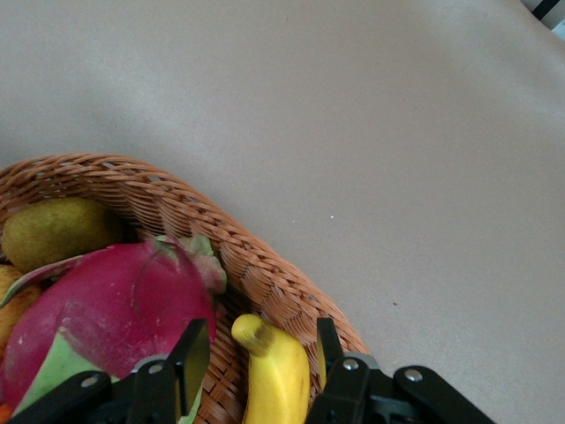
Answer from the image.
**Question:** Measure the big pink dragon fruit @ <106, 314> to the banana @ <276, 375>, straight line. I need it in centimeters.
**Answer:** 9.6 cm

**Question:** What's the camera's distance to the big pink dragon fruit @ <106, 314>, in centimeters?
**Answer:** 16.5 cm

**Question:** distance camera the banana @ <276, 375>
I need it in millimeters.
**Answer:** 190 mm

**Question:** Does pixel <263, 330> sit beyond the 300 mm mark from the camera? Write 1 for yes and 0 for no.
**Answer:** 0

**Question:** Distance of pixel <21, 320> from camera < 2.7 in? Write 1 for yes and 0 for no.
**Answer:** 0

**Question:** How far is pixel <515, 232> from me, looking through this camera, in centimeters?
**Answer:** 27.6 cm

